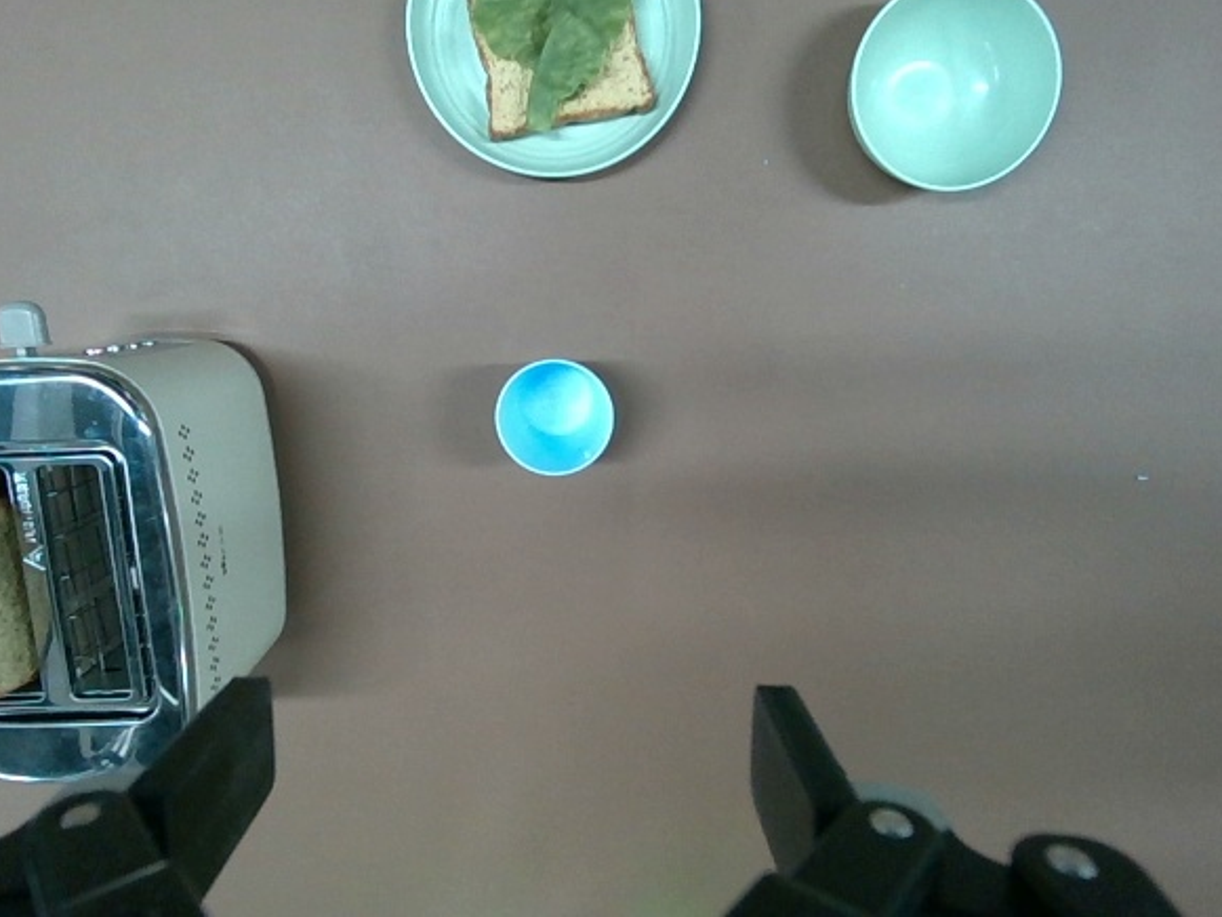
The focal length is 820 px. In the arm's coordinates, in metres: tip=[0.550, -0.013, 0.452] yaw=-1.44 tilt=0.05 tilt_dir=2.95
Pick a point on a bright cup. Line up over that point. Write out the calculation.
Bright cup: pixel (558, 417)
Going straight down, the gripper lands at: (561, 425)
Offset right in the image ≈ -0.002 m
Offset up in the image ≈ 0.005 m
Image right, in the arm's axes = (cos(yaw), sin(yaw)) = (cos(-1.44), sin(-1.44)) = (0.130, -0.991)
Image up, in the arm's axes = (-sin(yaw), cos(yaw)) = (0.991, 0.130)
Move = offset right × image right + offset up × image up = -0.002 × (0.130, -0.991) + 0.005 × (0.991, 0.130) = (0.005, 0.003) m
Target = tip + move = (0.550, -0.013) + (0.005, 0.003) = (0.555, -0.010) m
Length of the move = √(0.005² + 0.003²) = 0.006 m
Lined up before the move (within 0.02 m)? 0.006 < 0.02, so yes
